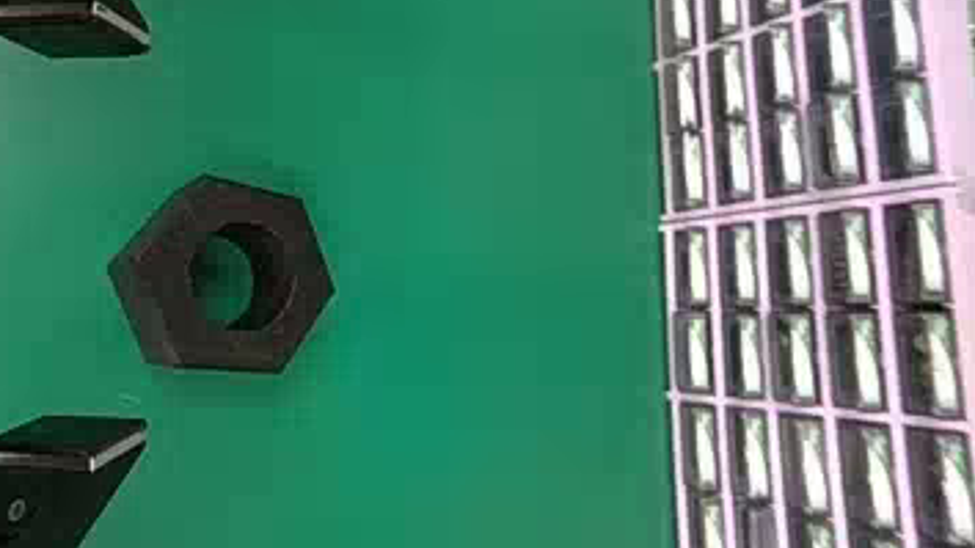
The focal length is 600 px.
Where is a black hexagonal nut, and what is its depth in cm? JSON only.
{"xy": [155, 296], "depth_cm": 24.8}
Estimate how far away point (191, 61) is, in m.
0.32
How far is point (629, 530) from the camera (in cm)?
50.4
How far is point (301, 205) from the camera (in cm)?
29.5
